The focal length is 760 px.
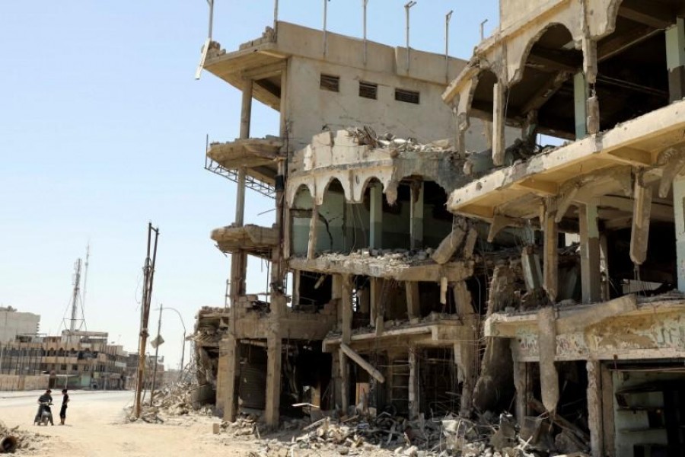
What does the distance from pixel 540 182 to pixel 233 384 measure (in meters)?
17.3

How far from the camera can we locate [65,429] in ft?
90.7

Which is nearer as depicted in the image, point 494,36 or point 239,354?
point 494,36

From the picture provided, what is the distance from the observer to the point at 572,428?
15.7m

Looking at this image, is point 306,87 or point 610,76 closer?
point 610,76

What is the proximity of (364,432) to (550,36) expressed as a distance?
11808 mm

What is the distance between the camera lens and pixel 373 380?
24.2 meters

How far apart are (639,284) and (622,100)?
463 centimetres

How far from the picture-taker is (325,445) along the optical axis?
2169cm

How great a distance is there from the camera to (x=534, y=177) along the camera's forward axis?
15.4 metres

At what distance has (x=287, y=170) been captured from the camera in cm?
2902

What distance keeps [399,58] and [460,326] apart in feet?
52.2

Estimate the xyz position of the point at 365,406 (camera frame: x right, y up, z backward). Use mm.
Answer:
(722, -5527, -23656)

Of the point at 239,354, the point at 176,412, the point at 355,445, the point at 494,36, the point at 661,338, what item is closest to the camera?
the point at 661,338

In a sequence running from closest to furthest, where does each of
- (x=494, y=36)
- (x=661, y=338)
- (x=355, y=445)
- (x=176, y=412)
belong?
(x=661, y=338) → (x=494, y=36) → (x=355, y=445) → (x=176, y=412)

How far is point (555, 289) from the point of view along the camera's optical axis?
16.4m

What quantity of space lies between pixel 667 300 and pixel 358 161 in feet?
44.1

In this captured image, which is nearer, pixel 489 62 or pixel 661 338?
pixel 661 338

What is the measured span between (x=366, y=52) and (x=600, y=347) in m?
20.6

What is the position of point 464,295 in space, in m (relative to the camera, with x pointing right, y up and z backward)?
(3.40, -1.87, -21.16)

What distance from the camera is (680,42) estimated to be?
14594 millimetres

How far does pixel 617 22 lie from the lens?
619 inches

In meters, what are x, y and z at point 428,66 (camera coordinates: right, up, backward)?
(3.80, 7.12, -33.50)
